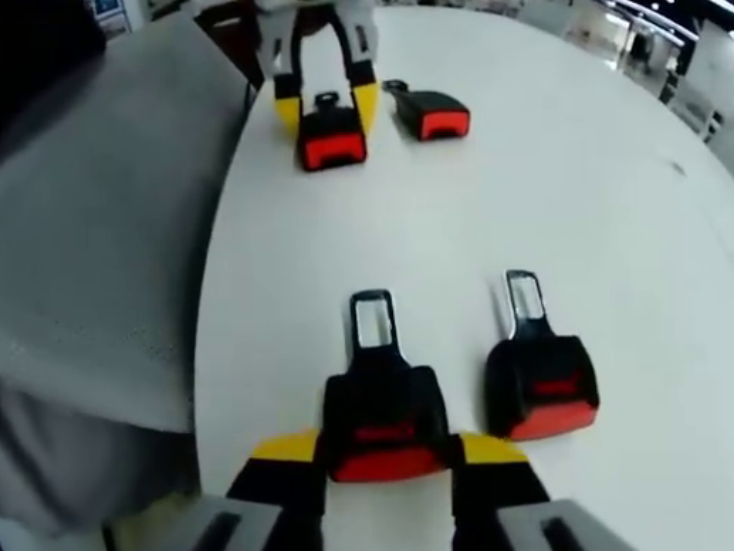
What's nearer the camera in this picture, the spot at pixel (456, 460) or the spot at pixel (450, 389)?
a) the spot at pixel (456, 460) b) the spot at pixel (450, 389)
Answer: a) the spot at pixel (456, 460)
Distance from camera to the spot at pixel (254, 310): does it exceed 40 cm?
a) No b) Yes
Answer: a) No
The spot at pixel (252, 206) from the spot at pixel (288, 175), distance?
a) 4.1 cm b) 2.2 cm
Answer: a) 4.1 cm
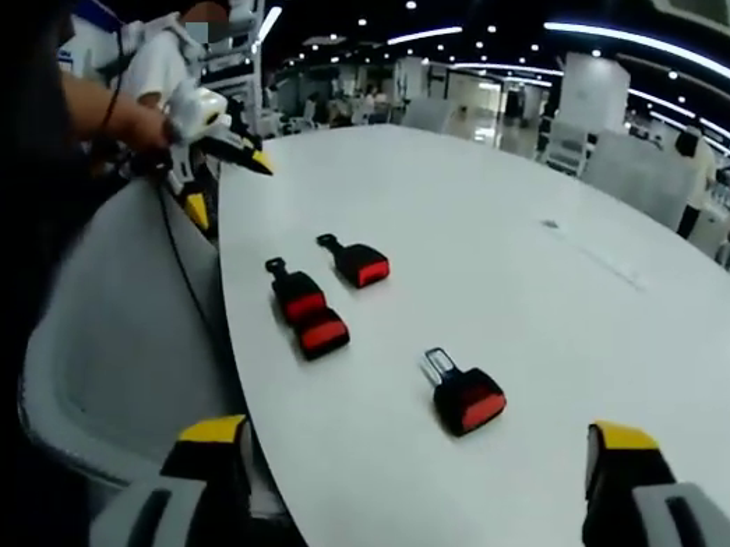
What's nearer the camera in this picture, the spot at pixel (624, 173) or the spot at pixel (356, 62)?
a) the spot at pixel (624, 173) b) the spot at pixel (356, 62)
Answer: a) the spot at pixel (624, 173)
Distance from camera to the spot at pixel (304, 144): does it exceed 270 cm?
a) Yes b) No
Answer: b) No
The spot at pixel (378, 56) from the spot at pixel (356, 62), distance?
a) 25.1 cm b) 51.7 cm
Answer: b) 51.7 cm
